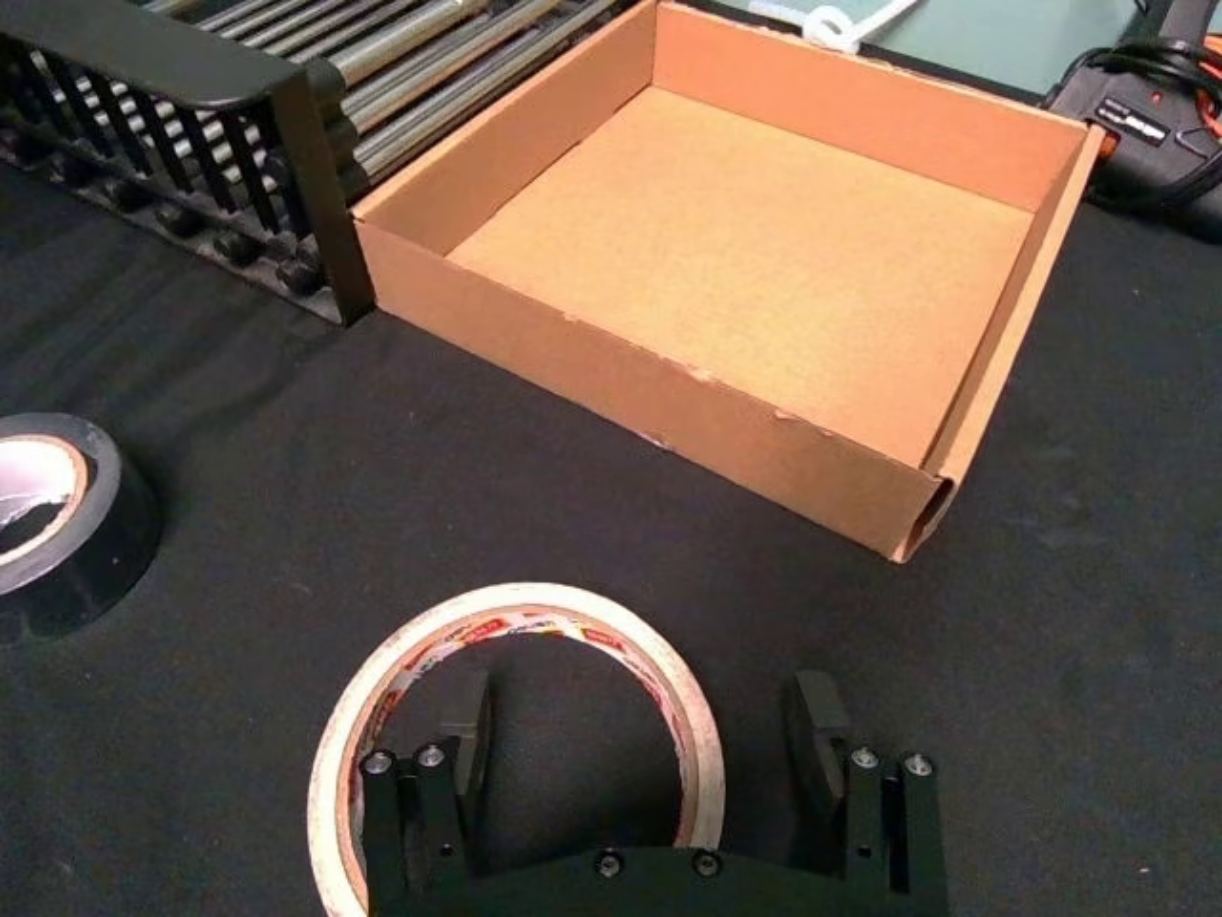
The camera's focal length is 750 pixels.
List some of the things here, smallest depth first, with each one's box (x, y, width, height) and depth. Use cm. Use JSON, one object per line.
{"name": "beige tape roll", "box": [307, 583, 419, 334], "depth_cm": 16.0}
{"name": "black tape roll", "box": [0, 415, 160, 231], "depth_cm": 18.7}
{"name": "metal roller conveyor", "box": [342, 13, 149, 105], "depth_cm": 23.2}
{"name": "metal roller conveyor", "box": [328, 0, 161, 86], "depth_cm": 23.6}
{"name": "metal roller conveyor", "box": [342, 0, 221, 136], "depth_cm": 24.3}
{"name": "metal roller conveyor", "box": [355, 0, 264, 183], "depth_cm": 24.6}
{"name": "cardboard box", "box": [355, 2, 747, 560], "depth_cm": 28.3}
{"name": "black power tool", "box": [1044, 0, 178, 243], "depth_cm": 29.3}
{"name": "metal roller conveyor", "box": [288, 0, 130, 63], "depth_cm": 37.3}

